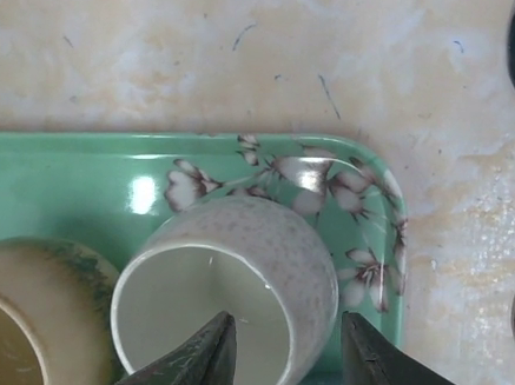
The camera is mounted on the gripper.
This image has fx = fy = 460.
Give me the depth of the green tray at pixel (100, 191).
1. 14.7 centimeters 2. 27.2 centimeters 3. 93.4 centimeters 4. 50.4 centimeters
2.

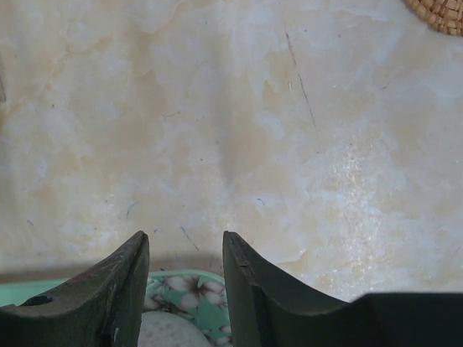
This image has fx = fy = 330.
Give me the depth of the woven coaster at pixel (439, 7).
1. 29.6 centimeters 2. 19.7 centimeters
2.

